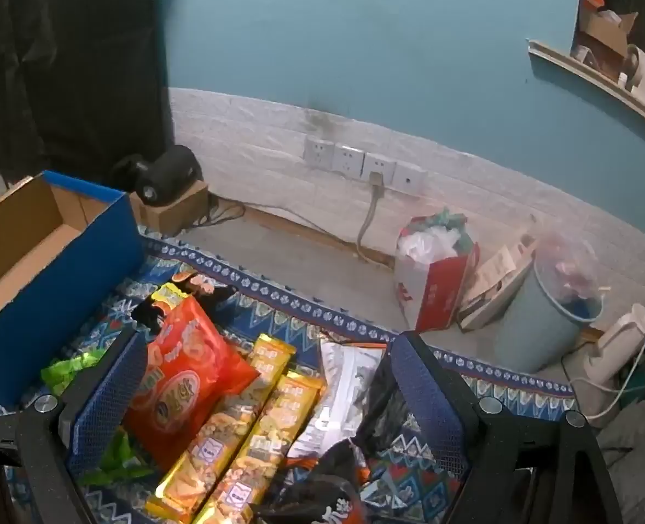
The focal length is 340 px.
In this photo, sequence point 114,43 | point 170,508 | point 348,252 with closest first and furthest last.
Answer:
point 170,508 < point 114,43 < point 348,252

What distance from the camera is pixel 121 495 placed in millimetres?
219

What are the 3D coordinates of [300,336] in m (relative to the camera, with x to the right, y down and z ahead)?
(-0.025, 0.087, 0.391)

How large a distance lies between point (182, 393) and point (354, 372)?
16.4 cm

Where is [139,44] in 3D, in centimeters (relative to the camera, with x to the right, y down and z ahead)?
(-50.8, -63.5, 72.4)

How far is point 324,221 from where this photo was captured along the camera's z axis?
1.043 m

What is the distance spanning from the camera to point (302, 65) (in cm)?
75.5

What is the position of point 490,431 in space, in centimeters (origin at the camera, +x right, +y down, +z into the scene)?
(4.3, 4.1, 6.8)

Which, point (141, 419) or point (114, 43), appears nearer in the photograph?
point (141, 419)

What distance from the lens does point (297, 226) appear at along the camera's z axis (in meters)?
1.090

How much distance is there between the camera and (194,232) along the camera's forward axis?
41.36 inches

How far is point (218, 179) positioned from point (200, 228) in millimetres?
182

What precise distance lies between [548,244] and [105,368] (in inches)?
33.28

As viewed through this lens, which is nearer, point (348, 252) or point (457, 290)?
point (457, 290)

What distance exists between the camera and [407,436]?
0.324m

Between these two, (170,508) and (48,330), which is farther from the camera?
(48,330)

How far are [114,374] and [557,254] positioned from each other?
824 millimetres

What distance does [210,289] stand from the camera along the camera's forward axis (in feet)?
1.131

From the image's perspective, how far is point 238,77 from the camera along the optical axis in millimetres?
832

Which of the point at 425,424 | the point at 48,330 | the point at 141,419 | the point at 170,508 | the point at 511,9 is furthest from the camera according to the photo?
the point at 511,9

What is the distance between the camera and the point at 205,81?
0.870 meters

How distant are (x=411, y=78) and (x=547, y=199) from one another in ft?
1.488

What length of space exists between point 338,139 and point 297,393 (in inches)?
27.78
